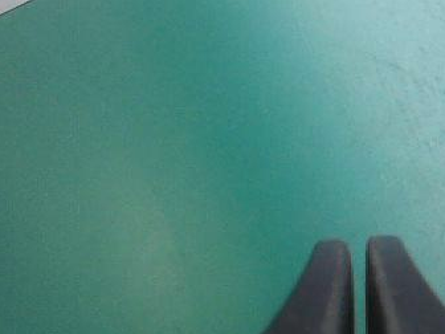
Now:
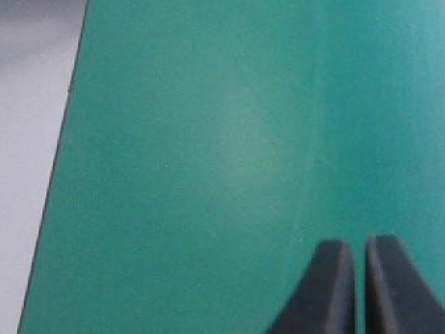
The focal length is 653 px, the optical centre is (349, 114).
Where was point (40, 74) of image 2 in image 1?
out of view
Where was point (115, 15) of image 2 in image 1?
out of view
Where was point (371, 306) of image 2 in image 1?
on the gripper
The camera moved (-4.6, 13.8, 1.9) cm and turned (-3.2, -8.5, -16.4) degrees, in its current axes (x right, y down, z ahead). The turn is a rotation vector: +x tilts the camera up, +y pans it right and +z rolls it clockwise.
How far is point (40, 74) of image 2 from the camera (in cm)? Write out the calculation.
Same point in image 1: out of view, so can't triangulate
Estimated depth ≈ 174.3 cm
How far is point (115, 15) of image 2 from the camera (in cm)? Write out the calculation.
Same point in image 1: out of view, so can't triangulate
Estimated depth ≈ 53.9 cm
